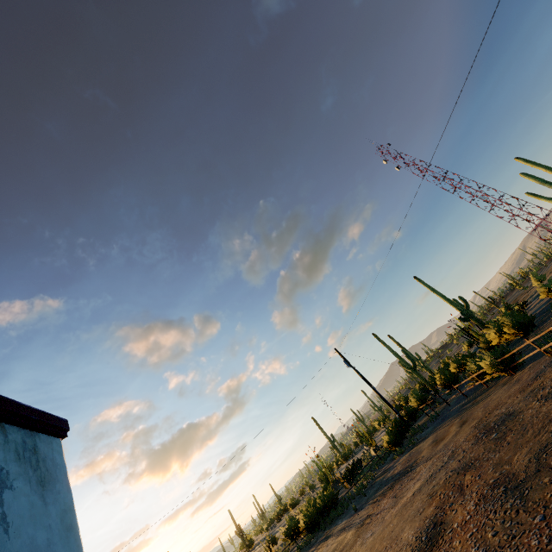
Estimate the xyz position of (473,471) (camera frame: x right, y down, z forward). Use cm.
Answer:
(524, 520, 734)

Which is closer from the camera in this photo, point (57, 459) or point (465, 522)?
point (57, 459)

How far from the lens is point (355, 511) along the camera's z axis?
49.3ft

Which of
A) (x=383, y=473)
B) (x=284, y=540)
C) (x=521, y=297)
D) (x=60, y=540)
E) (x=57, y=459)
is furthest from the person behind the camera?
(x=521, y=297)

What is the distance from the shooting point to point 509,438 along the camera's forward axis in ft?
23.8

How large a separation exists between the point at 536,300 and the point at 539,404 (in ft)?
115

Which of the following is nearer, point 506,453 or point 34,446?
point 34,446

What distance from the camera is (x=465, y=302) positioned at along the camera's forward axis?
26.8m

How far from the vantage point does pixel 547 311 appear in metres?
20.1

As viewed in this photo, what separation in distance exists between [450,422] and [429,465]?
17.2 feet

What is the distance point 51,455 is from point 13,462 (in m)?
0.65

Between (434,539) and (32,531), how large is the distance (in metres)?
7.48

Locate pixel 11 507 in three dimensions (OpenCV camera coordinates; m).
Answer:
(-2.49, 2.18, 2.60)

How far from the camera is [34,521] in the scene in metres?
2.75

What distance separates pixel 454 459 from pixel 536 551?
6.85 meters

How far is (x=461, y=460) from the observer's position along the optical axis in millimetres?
8766

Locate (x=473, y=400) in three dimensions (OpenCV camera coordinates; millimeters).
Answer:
(11135, 7042, 15594)

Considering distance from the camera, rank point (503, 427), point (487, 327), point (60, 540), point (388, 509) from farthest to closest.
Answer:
point (487, 327) > point (388, 509) > point (503, 427) > point (60, 540)

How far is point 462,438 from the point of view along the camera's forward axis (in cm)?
1069

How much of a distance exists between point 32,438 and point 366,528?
13.1 metres

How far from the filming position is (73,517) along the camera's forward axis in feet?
10.6

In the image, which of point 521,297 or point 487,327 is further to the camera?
point 521,297

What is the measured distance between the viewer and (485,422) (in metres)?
10.4
